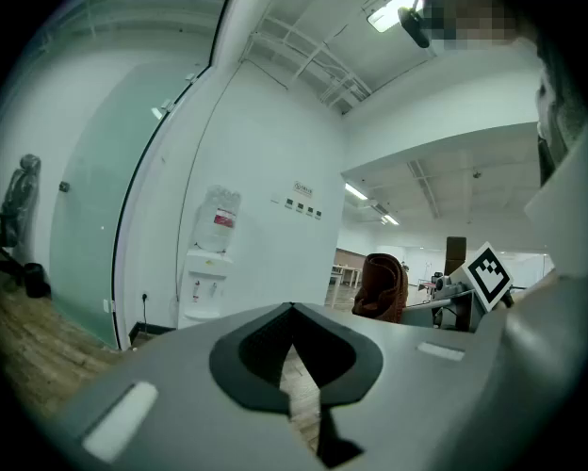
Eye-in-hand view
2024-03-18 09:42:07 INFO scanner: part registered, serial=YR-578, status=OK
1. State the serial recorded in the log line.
YR-578
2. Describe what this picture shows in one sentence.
A wide-angle view from a gripper camera shows a bright white office-like room with a glass door on the left, a water dispenser by the wall and a black-and-white square marker on the right.
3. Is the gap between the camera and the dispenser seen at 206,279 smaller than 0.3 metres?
No
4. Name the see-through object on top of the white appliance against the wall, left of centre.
A water jug
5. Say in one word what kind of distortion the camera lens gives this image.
Fisheye
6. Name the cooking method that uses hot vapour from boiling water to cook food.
Steaming
